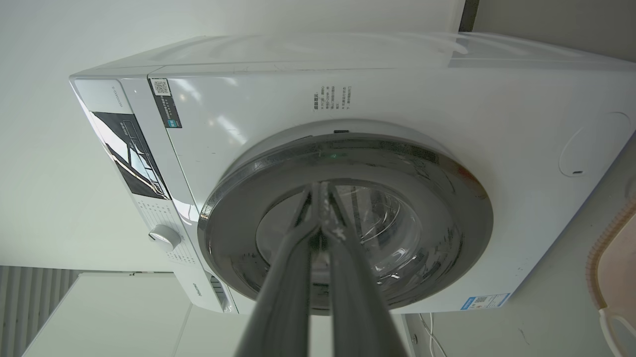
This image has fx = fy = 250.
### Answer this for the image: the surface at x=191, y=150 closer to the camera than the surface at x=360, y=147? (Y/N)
N.

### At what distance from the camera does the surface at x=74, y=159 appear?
About 1148 millimeters.

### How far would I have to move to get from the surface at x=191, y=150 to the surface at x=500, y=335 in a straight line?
About 952 millimeters.

